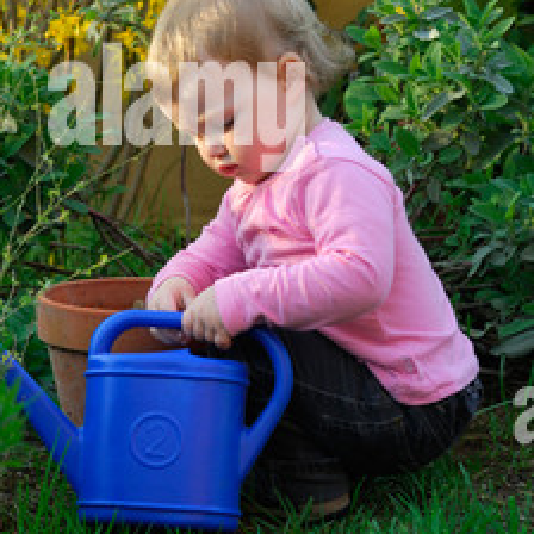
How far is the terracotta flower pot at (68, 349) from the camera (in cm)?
233.6
